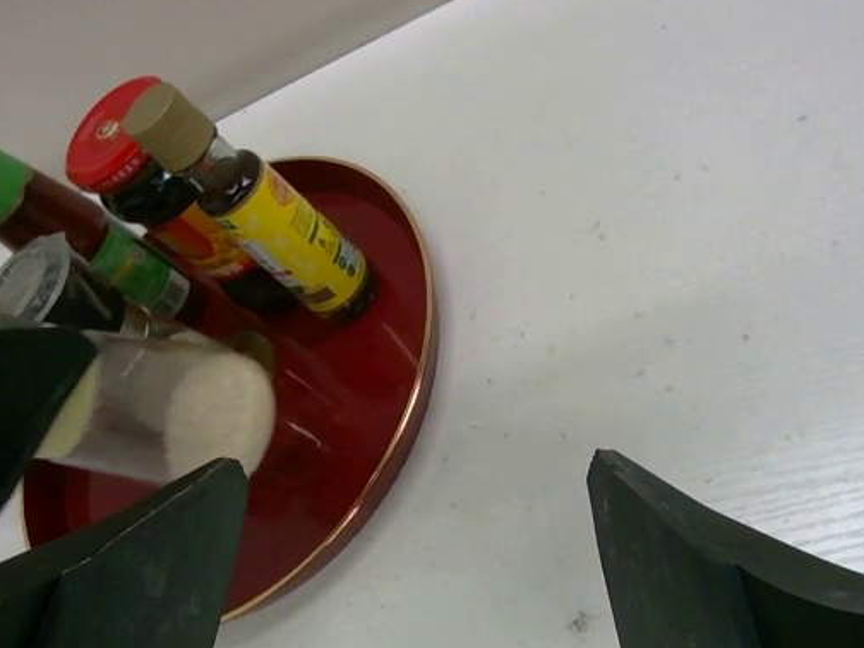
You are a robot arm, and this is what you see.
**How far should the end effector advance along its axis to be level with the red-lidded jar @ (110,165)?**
Roughly 194mm ahead of the tips.

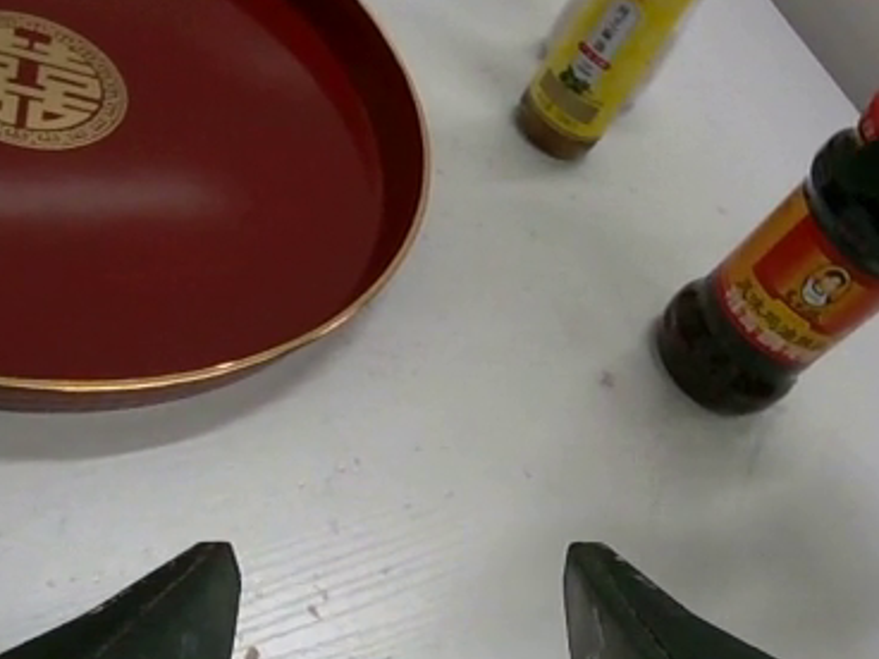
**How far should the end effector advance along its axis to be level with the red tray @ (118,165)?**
Roughly 210mm ahead of the tips.

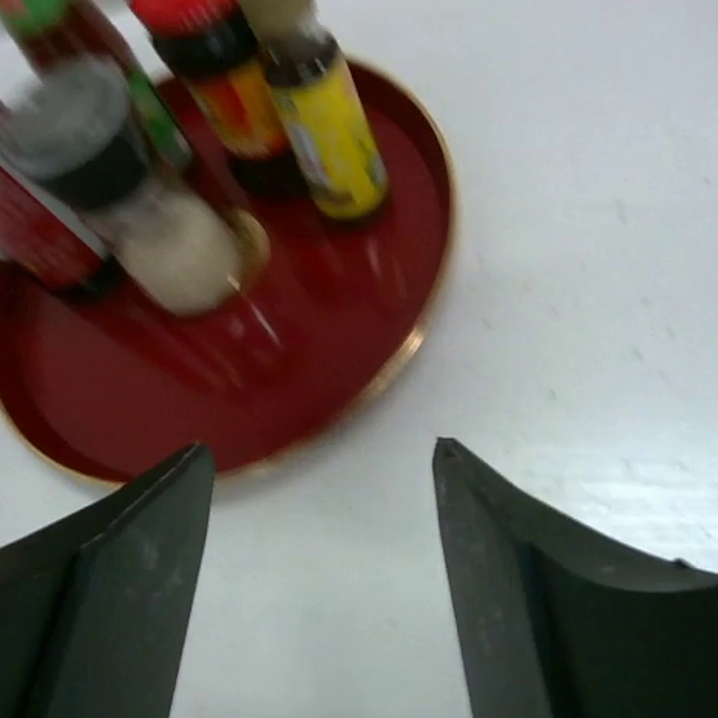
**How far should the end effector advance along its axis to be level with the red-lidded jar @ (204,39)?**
Roughly 209mm ahead of the tips.

